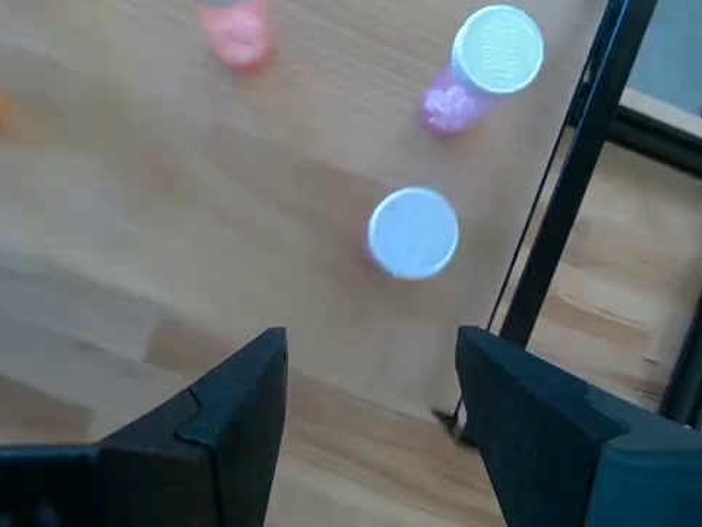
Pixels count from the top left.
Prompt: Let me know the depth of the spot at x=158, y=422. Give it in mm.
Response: 63 mm

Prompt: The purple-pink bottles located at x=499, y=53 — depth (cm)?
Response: 14.2 cm

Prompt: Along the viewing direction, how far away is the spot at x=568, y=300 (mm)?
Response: 364 mm

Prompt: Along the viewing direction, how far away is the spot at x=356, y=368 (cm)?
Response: 20.2 cm

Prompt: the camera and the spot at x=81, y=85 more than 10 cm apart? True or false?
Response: True

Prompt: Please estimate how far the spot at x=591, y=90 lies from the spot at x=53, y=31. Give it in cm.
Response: 21.7 cm

